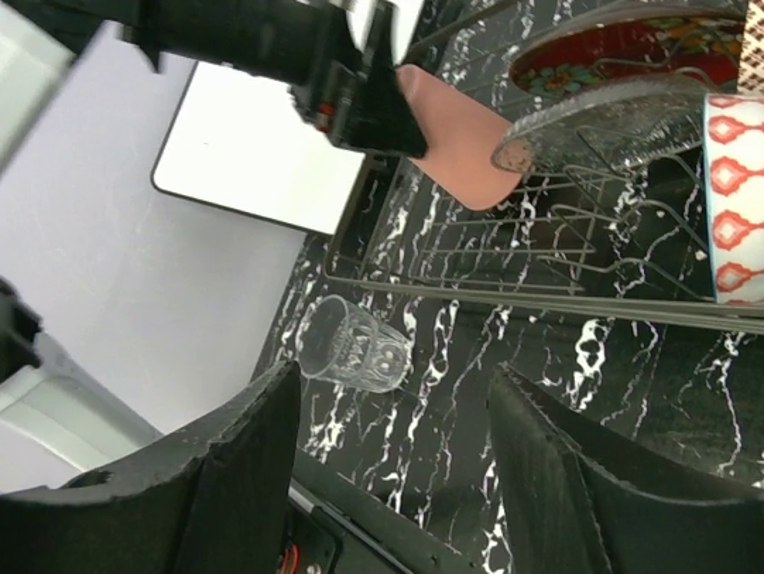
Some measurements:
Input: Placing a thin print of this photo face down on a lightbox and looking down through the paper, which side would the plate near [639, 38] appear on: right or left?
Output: Left.
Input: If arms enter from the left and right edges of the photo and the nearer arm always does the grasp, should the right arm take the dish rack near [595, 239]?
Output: Yes.
